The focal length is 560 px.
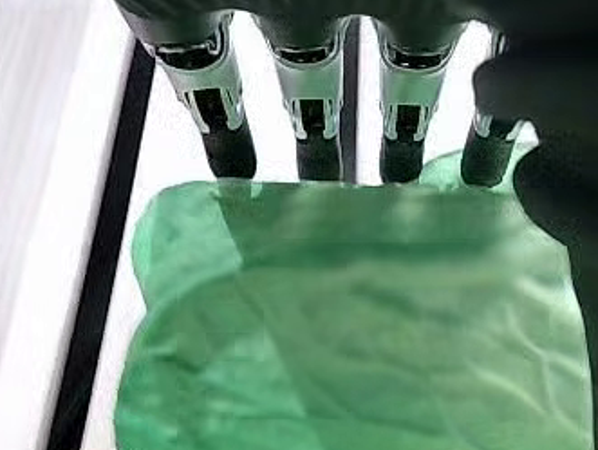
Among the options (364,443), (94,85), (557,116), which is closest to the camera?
(557,116)

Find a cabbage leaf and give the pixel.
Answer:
(369, 329)

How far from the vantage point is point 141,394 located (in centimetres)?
14.4

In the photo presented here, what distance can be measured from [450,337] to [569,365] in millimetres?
29

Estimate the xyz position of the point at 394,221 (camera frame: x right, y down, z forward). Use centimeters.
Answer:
(2.5, -0.1, 14.6)

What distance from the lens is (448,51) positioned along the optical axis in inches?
5.13

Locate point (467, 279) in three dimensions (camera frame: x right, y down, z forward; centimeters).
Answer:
(4.2, 1.3, 13.8)

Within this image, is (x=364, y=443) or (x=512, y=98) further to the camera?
(x=364, y=443)

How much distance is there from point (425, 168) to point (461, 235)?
32 millimetres

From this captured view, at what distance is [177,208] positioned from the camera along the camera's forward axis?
0.520 feet

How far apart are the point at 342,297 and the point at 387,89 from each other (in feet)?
0.17

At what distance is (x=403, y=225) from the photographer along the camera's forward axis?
0.476 ft

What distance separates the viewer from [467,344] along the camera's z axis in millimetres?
134

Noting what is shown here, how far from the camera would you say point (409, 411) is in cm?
12.9

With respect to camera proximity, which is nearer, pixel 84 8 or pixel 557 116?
pixel 557 116

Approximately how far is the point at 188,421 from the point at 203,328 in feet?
0.08

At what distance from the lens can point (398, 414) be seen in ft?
0.42

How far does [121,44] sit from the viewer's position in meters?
0.25
